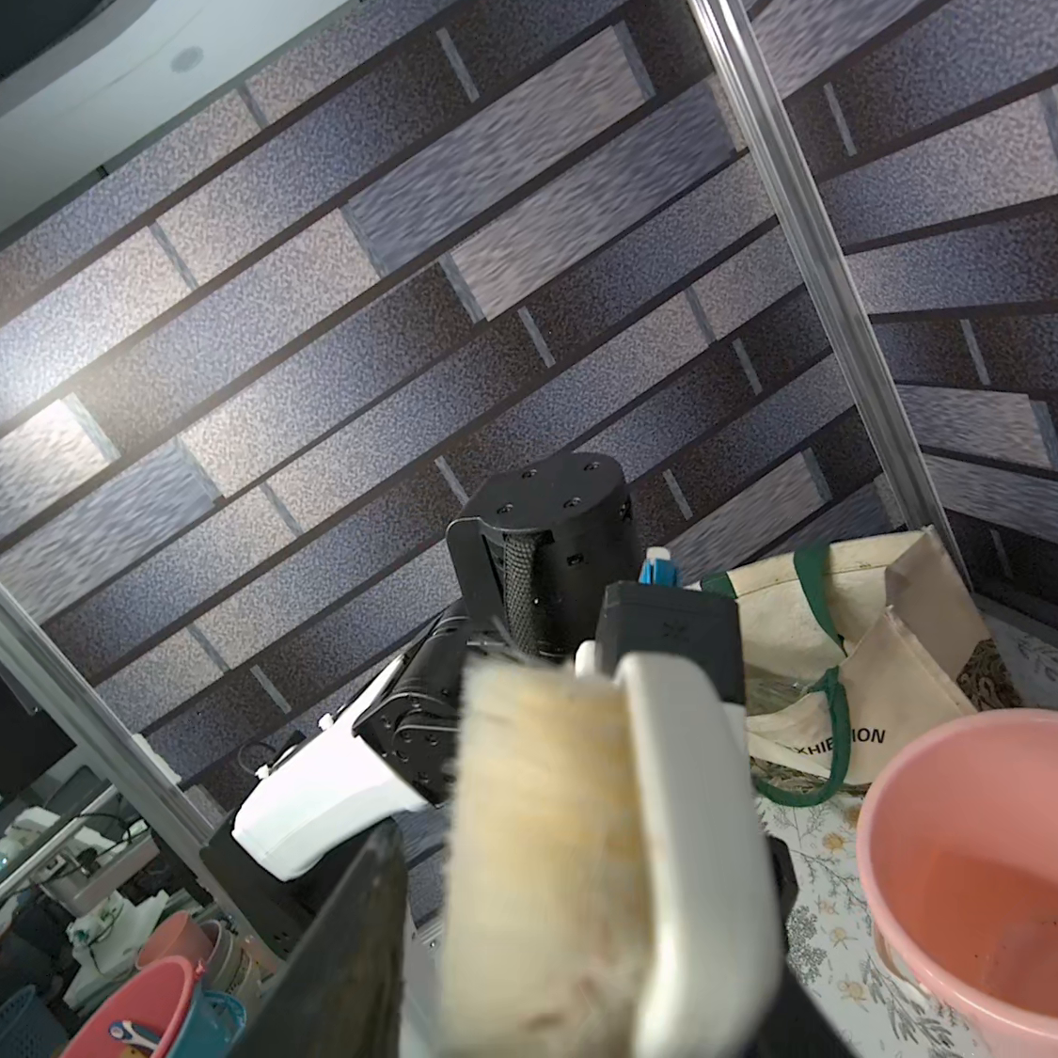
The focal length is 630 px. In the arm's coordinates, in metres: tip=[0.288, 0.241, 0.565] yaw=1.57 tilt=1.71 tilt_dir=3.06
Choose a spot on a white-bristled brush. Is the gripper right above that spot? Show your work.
White-bristled brush: pixel (639, 754)
Where the gripper would land: (530, 859)
Error right in the image ~ 0.024 m
Error up in the image ~ -0.010 m, after correcting for the viewing angle (in raw pixels, the point is above the landing spot)
Image right, in the arm's axes = (cos(yaw), sin(yaw)) = (cos(1.57), sin(1.57)) = (0.001, 1.000)
Image up, in the arm's axes = (-sin(yaw), cos(yaw)) = (-1.000, 0.001)
Move = error right * image right + error up * image up = 0.024 * (0.001, 1.000) + (-0.010) * (-1.000, 0.001) = (0.010, 0.024) m
New position = tip + move = (0.288, 0.241) + (0.010, 0.024) = (0.298, 0.265) m
Length of the move = sqrt(0.010**2 + 0.024**2) = 0.026 m
Lined up (within 0.02 m)? 0.026 >= 0.02, so no
